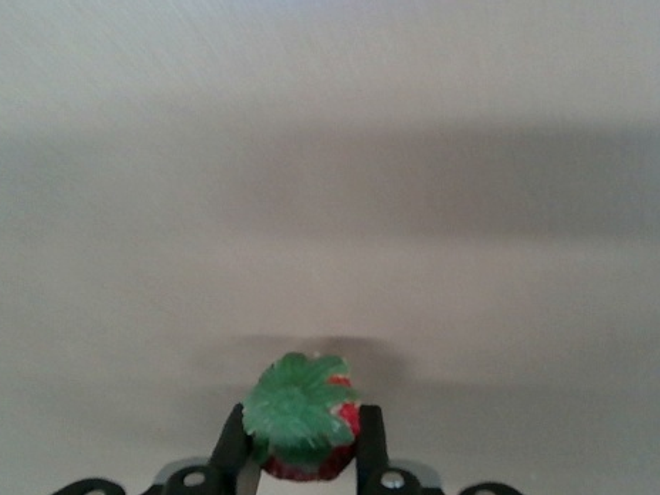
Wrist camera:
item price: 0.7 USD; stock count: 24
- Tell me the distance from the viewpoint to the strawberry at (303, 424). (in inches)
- 5.3 inches
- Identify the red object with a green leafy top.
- It is a strawberry, probably a toy one.
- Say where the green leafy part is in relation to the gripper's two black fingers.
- Between the two fingers
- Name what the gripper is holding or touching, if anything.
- A strawberry
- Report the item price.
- The item price is 0.7 USD.
